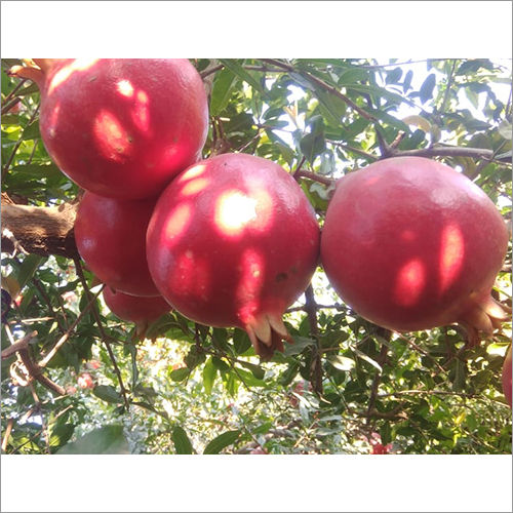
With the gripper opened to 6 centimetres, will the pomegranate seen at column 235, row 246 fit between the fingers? no
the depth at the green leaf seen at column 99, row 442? 38.7 centimetres
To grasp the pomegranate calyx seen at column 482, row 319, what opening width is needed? 2.2 centimetres
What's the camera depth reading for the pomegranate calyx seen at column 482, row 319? 39.3 centimetres
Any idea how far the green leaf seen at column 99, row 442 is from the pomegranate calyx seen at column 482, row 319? 19.5 centimetres
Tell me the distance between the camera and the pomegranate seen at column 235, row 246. 38.8 centimetres
